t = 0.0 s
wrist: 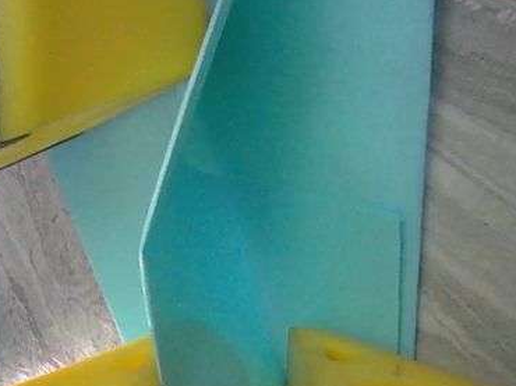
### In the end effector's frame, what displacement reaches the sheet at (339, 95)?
Shift 1.7 cm right, 4.3 cm up and 1.3 cm forward.

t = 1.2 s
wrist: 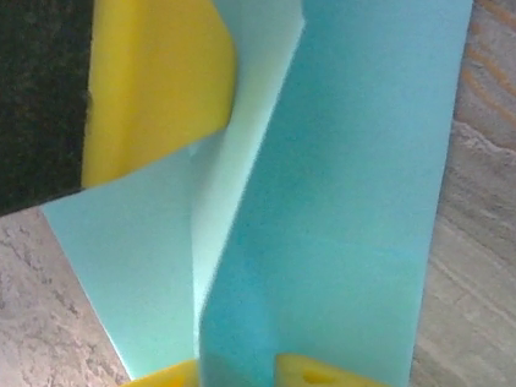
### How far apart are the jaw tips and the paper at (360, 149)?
Estimated at 5.0 cm.

